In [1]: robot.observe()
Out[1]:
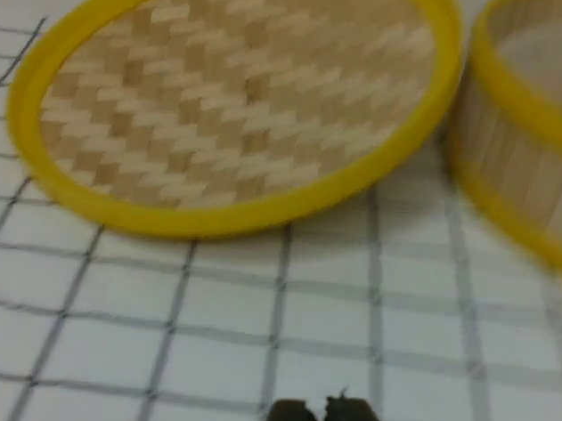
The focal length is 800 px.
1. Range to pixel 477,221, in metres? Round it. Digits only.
0.46
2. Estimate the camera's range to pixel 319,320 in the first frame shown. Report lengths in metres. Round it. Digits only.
0.37
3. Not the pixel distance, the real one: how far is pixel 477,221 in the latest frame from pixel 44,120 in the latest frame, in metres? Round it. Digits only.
0.25
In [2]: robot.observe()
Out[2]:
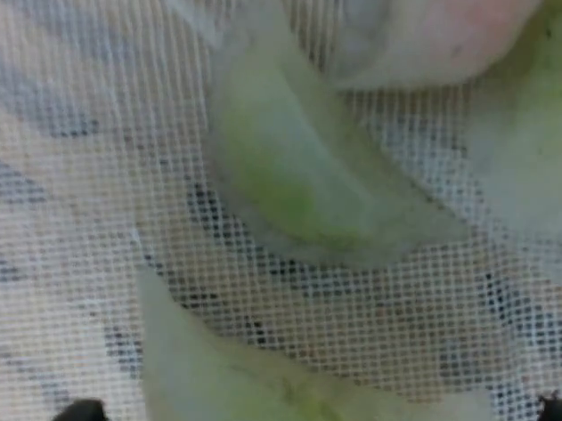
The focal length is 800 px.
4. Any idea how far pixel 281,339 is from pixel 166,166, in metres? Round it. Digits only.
0.03
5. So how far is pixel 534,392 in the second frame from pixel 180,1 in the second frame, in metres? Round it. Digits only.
0.08
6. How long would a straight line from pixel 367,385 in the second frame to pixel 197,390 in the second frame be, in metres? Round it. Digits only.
0.03
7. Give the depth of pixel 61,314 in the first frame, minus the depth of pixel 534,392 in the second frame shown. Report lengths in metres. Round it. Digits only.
0.22
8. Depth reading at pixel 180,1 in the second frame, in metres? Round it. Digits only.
0.12
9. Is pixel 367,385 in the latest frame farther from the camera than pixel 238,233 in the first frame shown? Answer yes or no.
No.
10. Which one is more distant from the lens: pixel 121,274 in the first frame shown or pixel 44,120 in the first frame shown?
pixel 44,120 in the first frame shown
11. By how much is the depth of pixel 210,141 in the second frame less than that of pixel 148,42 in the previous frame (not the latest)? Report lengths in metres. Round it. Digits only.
0.39
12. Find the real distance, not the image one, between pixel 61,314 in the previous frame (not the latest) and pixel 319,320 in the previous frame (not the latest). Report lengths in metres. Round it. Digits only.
0.12
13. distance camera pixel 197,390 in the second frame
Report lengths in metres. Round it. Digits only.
0.12
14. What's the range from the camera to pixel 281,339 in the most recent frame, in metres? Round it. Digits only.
0.13
